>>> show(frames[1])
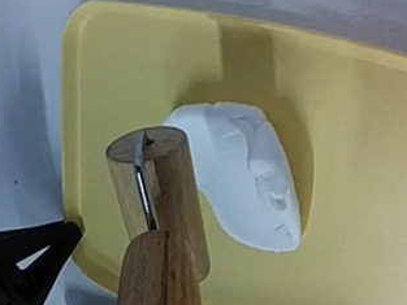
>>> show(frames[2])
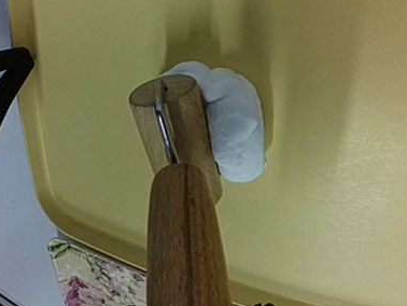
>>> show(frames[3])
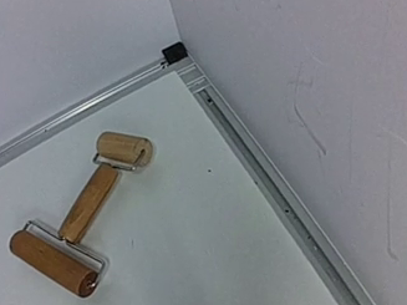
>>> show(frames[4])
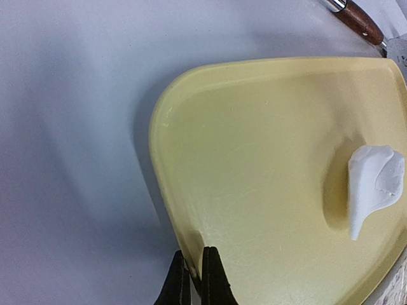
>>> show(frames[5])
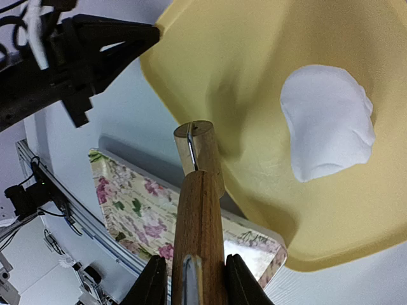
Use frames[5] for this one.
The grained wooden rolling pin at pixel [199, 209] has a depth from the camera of 10.5 cm.
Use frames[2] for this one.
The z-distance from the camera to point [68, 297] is 33.2 cm.
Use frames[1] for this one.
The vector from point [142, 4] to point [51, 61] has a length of 10.4 cm.
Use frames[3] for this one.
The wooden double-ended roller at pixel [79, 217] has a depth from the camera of 42.0 cm.
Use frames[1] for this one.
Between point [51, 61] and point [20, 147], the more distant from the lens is point [20, 147].
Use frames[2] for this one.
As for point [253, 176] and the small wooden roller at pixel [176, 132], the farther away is point [253, 176].
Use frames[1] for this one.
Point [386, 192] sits 21.6 cm from the camera.
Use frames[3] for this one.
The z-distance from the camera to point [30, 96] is 53.6 cm.
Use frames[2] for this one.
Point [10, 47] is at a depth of 23.5 cm.
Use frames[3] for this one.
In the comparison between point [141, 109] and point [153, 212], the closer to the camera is point [153, 212].
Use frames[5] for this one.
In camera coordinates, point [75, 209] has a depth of 46.5 cm.
